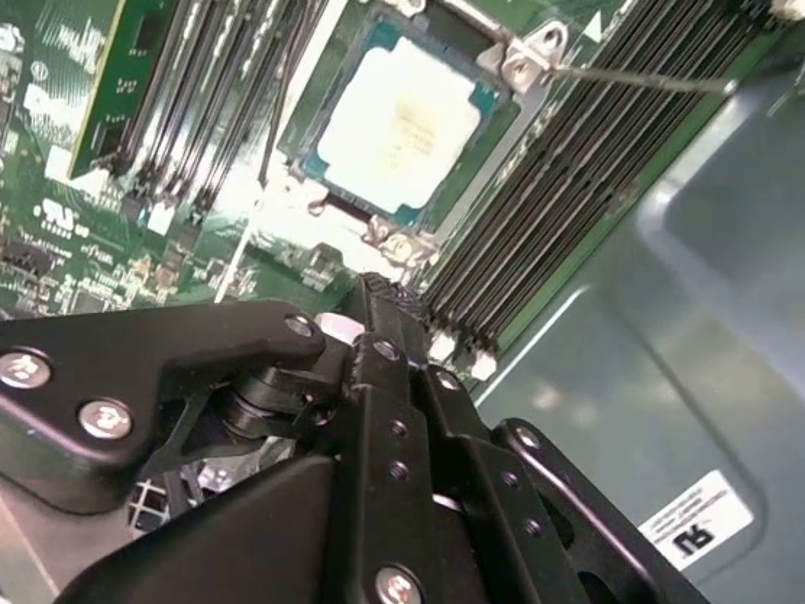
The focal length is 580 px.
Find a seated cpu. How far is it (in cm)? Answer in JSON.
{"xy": [407, 123], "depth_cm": 18.6}
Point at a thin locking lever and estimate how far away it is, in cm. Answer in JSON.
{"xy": [631, 76], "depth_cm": 18.2}
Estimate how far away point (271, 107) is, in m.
0.189
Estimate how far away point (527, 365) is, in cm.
23.3
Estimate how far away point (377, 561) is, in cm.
6.5
